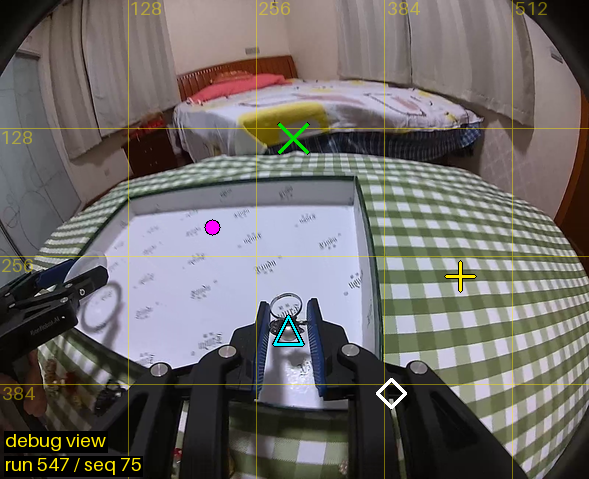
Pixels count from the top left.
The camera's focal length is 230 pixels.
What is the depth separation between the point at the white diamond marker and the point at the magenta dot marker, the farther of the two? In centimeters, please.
18 cm
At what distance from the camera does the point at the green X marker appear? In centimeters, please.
48 cm
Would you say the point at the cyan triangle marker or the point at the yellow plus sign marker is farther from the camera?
the point at the yellow plus sign marker
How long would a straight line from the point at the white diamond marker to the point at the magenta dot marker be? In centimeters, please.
23 cm
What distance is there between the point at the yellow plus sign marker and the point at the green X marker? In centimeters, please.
45 cm
